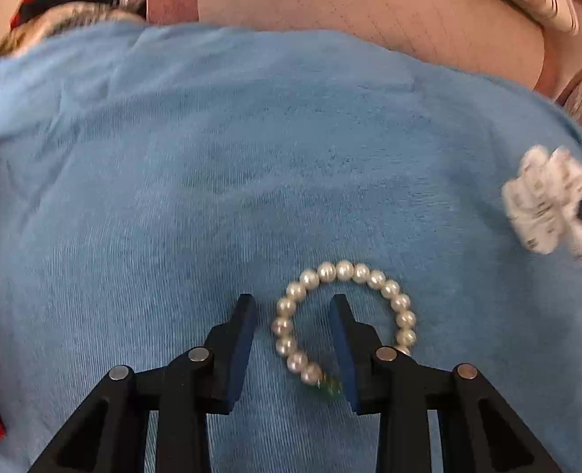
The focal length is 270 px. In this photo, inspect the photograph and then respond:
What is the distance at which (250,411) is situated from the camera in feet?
0.339

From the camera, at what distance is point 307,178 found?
0.160m

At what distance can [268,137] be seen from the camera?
0.558 ft

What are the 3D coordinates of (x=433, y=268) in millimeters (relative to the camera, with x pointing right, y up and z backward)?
(84, -19, -144)

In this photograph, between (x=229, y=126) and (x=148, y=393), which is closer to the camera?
(x=148, y=393)

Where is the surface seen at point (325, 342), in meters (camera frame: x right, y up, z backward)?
(0.016, -0.051, -0.123)

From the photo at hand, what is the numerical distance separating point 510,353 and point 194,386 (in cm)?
18.9

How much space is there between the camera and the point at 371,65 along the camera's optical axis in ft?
0.800

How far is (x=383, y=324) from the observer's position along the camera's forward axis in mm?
130

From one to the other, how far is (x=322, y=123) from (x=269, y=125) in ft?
0.127

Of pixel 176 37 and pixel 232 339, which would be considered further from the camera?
pixel 176 37

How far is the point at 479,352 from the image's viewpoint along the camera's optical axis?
12.5 centimetres

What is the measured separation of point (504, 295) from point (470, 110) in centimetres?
21.8

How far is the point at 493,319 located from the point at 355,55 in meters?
0.291

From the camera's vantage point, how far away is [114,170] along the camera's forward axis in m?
0.145

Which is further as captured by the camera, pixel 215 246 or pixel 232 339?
pixel 215 246

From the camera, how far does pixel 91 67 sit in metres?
0.201
